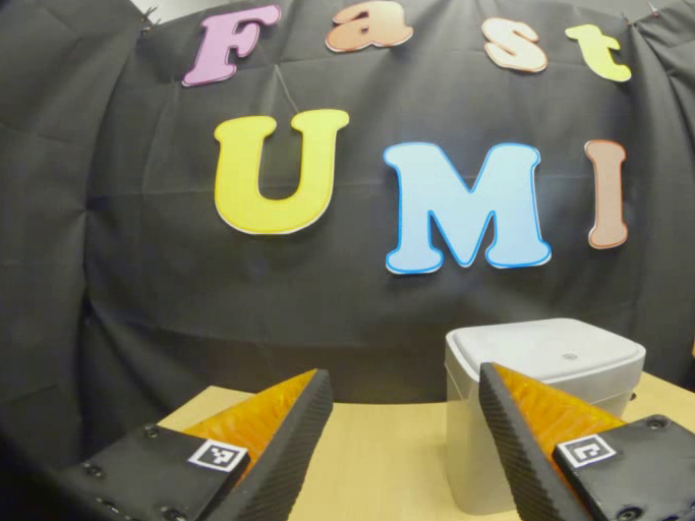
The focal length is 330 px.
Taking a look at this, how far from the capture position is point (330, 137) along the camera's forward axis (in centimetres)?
68.6

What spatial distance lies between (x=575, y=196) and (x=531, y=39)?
53.6 centimetres

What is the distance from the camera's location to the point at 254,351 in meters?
0.764

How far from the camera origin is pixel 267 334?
75.3 centimetres

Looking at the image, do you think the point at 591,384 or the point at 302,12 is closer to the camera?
the point at 591,384

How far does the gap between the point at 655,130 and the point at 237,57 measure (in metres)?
1.288

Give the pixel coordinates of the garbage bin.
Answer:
[477,447]

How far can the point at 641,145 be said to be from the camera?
0.589m

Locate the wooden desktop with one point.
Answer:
(382, 483)

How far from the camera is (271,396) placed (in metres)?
0.126

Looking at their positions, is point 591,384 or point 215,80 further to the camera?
point 215,80

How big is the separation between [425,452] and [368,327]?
337 mm

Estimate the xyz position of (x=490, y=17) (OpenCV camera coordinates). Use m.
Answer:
(0.371, -0.770, 0.600)

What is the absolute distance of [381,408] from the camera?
69.9 centimetres

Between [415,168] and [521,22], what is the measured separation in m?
0.637

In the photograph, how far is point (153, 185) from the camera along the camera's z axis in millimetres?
759

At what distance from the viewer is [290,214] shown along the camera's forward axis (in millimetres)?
719

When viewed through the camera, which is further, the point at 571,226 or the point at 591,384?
the point at 571,226

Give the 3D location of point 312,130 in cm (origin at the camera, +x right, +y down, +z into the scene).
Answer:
(-8.8, -33.1, 68.7)
